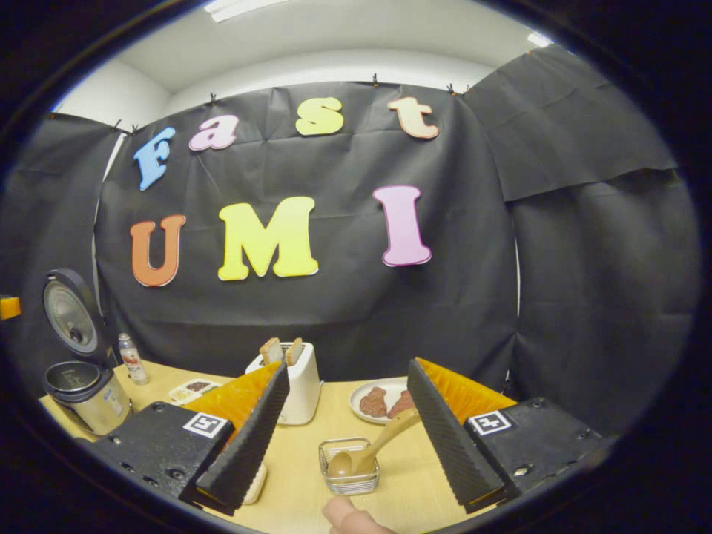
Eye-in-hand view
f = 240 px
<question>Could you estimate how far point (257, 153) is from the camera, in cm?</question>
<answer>approximately 76.9 centimeters</answer>
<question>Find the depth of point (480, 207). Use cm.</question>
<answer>approximately 78.7 centimeters</answer>
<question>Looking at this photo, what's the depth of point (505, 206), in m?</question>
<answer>approximately 0.797 meters</answer>
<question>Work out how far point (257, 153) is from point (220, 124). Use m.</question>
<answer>approximately 0.315 meters</answer>
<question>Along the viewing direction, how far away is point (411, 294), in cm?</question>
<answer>approximately 74.9 centimeters</answer>
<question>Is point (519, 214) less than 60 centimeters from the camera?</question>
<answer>nope</answer>
